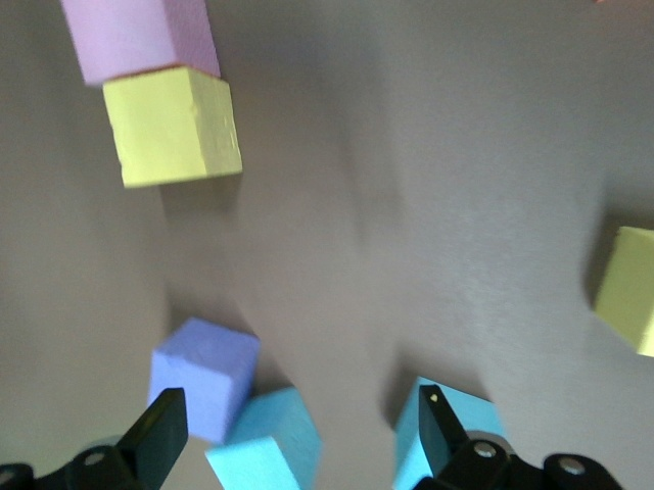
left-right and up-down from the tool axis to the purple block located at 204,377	7.4 centimetres left and 4.3 centimetres down
